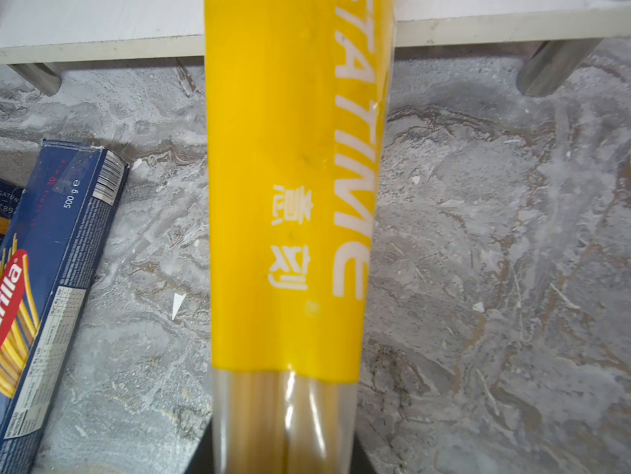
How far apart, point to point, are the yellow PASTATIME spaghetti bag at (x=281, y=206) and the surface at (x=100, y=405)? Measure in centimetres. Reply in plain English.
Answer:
About 22.8 centimetres, straight-line.
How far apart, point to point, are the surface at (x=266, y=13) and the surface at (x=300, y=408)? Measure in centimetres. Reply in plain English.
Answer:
About 10.6 centimetres, straight-line.
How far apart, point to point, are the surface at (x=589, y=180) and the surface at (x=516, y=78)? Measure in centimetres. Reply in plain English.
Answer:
About 8.2 centimetres, straight-line.
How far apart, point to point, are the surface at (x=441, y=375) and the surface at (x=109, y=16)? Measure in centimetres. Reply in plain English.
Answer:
About 34.4 centimetres, straight-line.
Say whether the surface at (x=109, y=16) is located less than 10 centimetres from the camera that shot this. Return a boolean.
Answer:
False
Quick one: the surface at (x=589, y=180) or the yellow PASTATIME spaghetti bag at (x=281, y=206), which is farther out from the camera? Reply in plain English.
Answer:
The surface at (x=589, y=180), I'd say.
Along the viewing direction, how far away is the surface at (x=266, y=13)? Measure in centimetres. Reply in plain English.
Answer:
The surface at (x=266, y=13) sits about 8.7 centimetres away.
